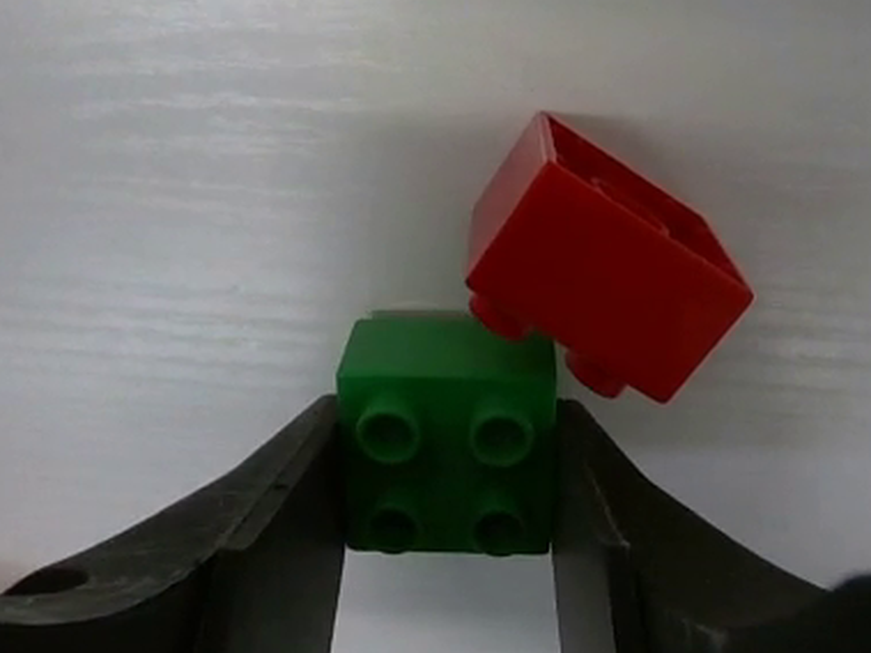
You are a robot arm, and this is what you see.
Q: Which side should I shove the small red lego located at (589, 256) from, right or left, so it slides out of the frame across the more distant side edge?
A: right
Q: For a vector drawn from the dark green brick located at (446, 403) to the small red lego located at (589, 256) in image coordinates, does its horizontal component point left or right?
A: right
